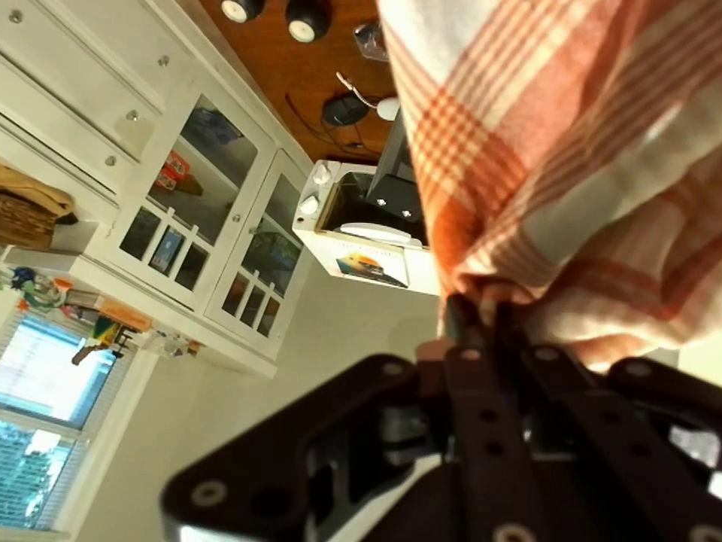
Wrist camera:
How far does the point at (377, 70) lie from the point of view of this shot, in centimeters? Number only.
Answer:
92.3
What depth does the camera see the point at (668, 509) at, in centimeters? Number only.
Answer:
7.3
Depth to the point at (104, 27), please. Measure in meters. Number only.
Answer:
1.886
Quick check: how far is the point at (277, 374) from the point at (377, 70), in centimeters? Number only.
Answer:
204.0
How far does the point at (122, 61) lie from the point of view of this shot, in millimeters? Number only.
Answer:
1948
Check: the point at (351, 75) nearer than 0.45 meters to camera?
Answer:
No.
